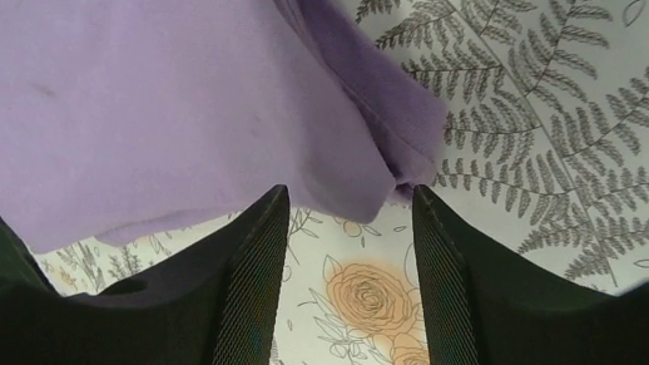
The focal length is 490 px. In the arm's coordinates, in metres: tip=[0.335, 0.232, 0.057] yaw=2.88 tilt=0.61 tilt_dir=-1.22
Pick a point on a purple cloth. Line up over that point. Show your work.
Purple cloth: at (157, 69)
Spot straight below the gripper: (367, 174)
Offset right in the image ≈ -0.079 m
Offset up in the image ≈ 0.029 m
Image right, in the arm's axes = (cos(yaw), sin(yaw)) = (cos(2.88), sin(2.88)) = (-0.966, 0.259)
Image up, in the arm's axes = (-sin(yaw), cos(yaw)) = (-0.259, -0.966)
Move = offset right * image right + offset up * image up = -0.079 * (-0.966, 0.259) + 0.029 * (-0.259, -0.966) = (0.069, -0.048) m
New position = tip + move = (0.335, 0.232) + (0.069, -0.048) = (0.404, 0.184) m
Distance to move = sqrt(0.069^2 + (-0.048)^2) = 0.084 m
Lined up before moving (within 0.02 m)? 0.084 >= 0.02, so no
